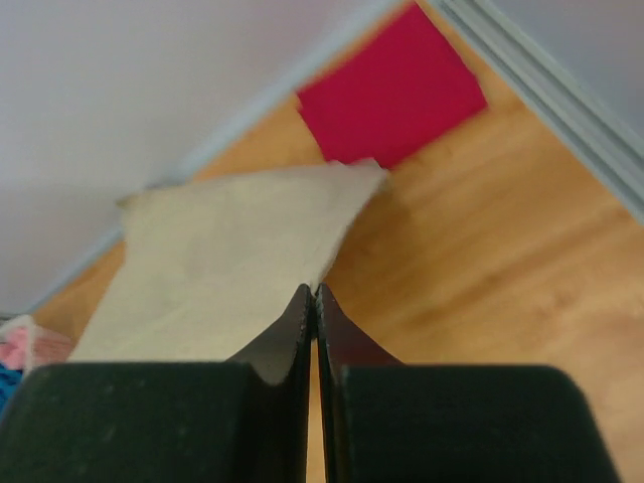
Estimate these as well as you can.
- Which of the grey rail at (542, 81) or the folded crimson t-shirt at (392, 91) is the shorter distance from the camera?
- the grey rail
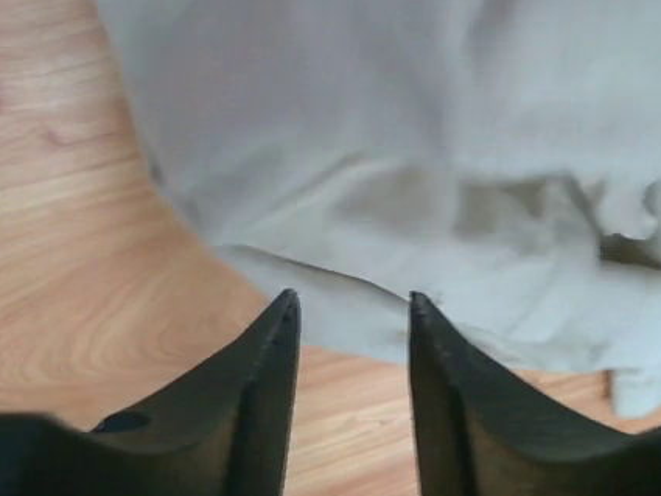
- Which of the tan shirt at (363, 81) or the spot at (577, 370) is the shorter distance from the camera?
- the tan shirt at (363, 81)
